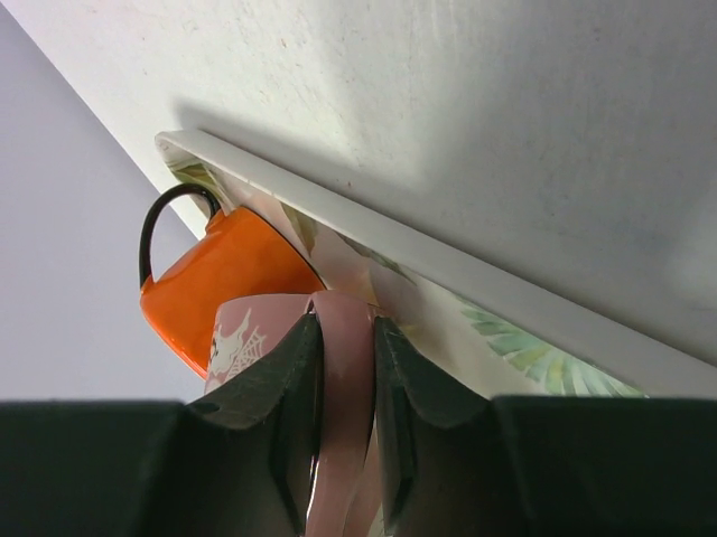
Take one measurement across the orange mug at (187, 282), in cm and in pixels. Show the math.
Real size ≈ 8.6 cm
Edge pixels: (144, 315), (267, 223)
Size in pixels = √((267 − 144)² + (315 − 223)²) = 154 px
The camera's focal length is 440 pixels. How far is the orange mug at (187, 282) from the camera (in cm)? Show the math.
Depth = focal length × real size / size in pixels = 440 × 8.6 / 154 = 24.6 cm
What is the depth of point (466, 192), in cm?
11.6
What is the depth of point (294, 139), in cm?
16.5
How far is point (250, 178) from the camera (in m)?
0.180
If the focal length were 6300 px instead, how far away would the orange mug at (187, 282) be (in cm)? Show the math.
Depth = focal length × real size / size in pixels = 6300 × 8.6 / 154 = 351.8 cm
